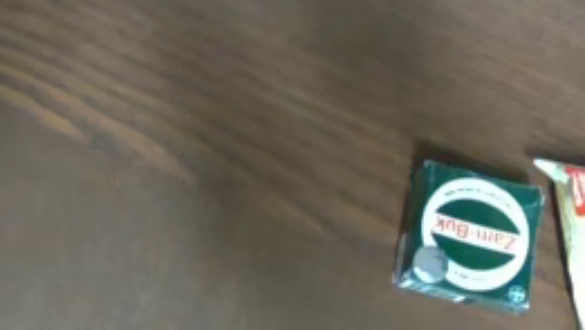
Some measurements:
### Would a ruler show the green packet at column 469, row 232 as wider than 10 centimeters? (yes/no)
No.

